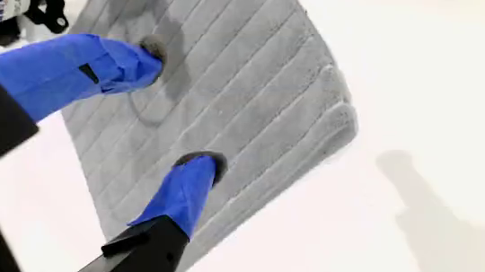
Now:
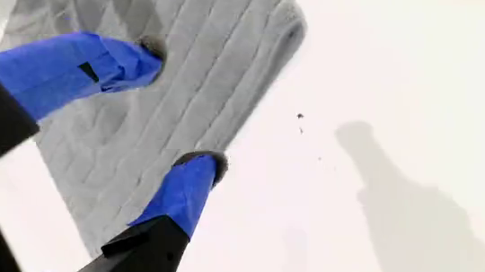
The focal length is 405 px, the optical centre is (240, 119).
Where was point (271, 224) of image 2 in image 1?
[289, 229]
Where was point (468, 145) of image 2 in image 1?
[468, 144]
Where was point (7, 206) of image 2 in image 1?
[42, 225]
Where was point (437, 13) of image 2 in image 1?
[433, 26]
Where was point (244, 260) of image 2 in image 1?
[265, 265]
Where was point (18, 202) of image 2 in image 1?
[53, 221]
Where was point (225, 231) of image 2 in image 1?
[247, 237]
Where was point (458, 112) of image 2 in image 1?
[457, 114]
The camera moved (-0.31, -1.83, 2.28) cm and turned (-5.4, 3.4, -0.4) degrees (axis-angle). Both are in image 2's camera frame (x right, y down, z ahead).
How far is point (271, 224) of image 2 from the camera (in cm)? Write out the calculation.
In image 1: (289, 229)
Lens distortion: small
With the camera's turn undone = (289, 229) rotated by (5.4, -3.4, 0.4) degrees = (263, 189)
Parallax in y = 189 − 224 = -35 px
Pixels from centre = 189 − 119 = 70 px
Depth = (focal length × move down − pixels from centre × move ahead) ÷ parallax = (405 × (-1.83) − 70 × 2.28) ÷ (-35) = (-741.15 − 159.6) ÷ (-35) = -900.75 ÷ (-35) = 25.7 cm
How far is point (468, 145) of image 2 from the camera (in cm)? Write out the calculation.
In image 1: (468, 144)
Lens distortion: small
With the camera's turn undone = (468, 144) rotated by (5.4, -3.4, 0.4) degrees = (437, 107)
Parallax in y = 107 − 145 = -38 px
Pixels from centre = 107 − 119 = -12 px
Depth = (focal length × move down − pixels from centre × move ahead) ÷ parallax = (405 × (-1.83) − (-12) × 2.28) ÷ (-38) = (-741.15 − (-27.36)) ÷ (-38) = -713.79 ÷ (-38) = 18.8 cm
